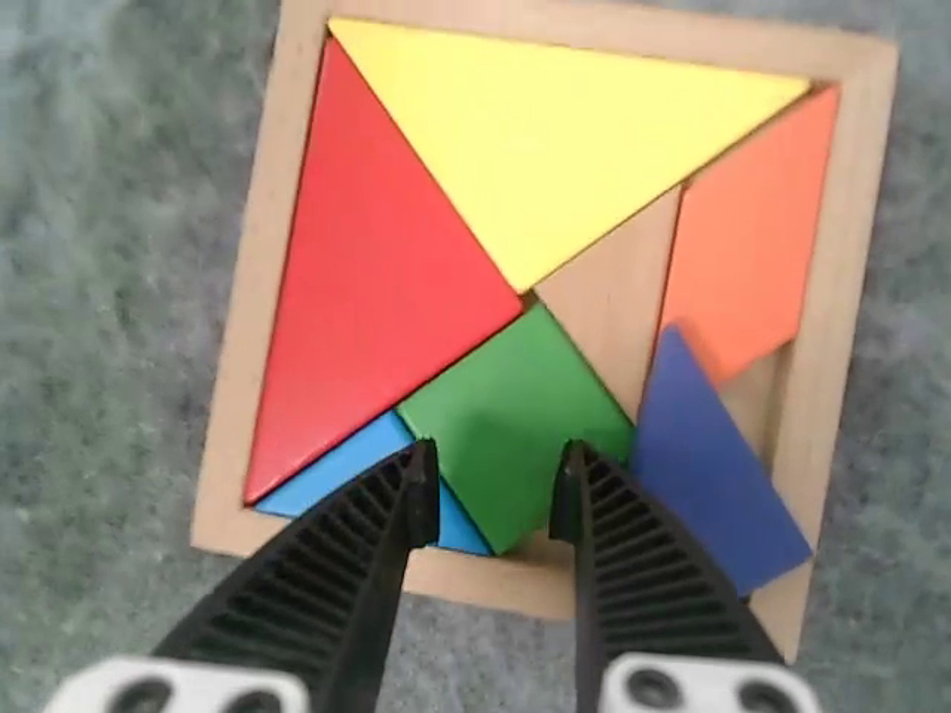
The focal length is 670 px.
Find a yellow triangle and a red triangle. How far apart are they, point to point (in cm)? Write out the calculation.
Yellow triangle: pixel (550, 127), depth ≈ 13.4 cm
Red triangle: pixel (379, 282), depth ≈ 13.7 cm
Difference across the image ≈ 4.6 cm
Depth difference = 13.7 - 13.4 = 0.3 cm
Straight-line distance = √(difference across the image² + depth difference²) = √(4.6² + 0.3²) = 4.6 cm
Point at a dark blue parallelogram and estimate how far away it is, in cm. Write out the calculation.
Position in the image: (713, 476)
Edge pixels: (647, 387), (769, 583)
Span in the image = √((769 - 647)² + (583 - 387)²) = 231 px
Physical span ≈ 4.2 cm
Distance = focal length × physical span / span in the image = 670 × 4.2 / 231 = 12.2 cm
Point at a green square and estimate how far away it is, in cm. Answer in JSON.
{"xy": [513, 409], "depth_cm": 13.3}
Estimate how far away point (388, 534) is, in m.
0.101
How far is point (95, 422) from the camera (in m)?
0.151
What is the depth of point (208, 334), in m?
0.149
